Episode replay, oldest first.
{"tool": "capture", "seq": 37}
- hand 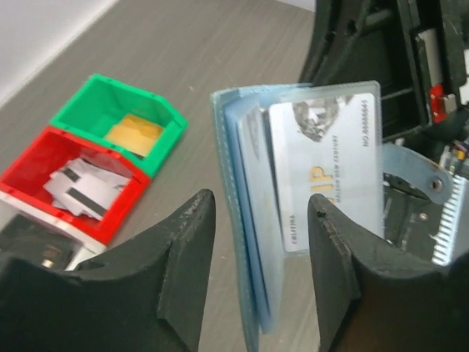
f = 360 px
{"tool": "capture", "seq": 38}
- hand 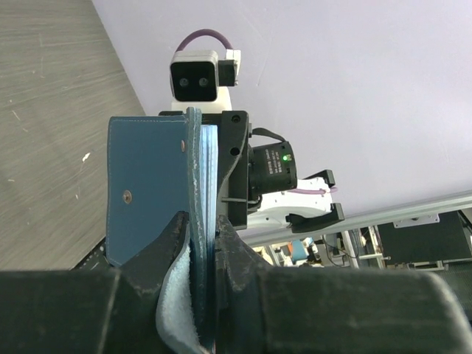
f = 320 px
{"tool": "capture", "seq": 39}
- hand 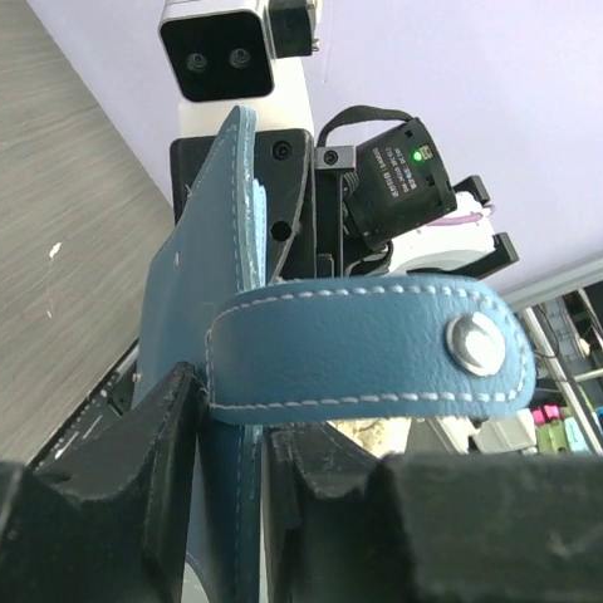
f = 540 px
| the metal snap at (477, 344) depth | 0.08 m. |
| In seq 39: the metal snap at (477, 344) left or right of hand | Right. |
